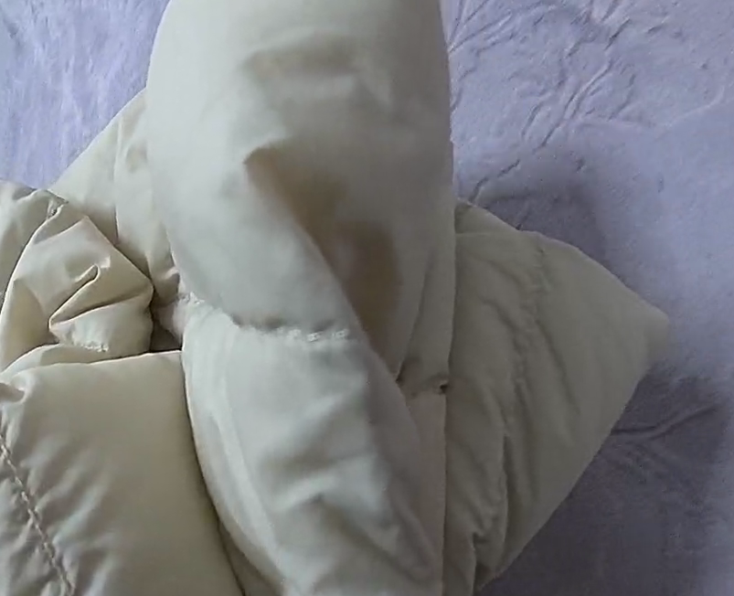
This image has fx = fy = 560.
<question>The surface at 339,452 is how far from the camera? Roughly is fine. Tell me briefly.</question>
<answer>About 7 centimetres.</answer>
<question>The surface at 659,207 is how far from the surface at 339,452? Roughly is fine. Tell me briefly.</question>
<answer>About 14 centimetres.</answer>
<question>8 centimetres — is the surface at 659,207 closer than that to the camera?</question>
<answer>No</answer>
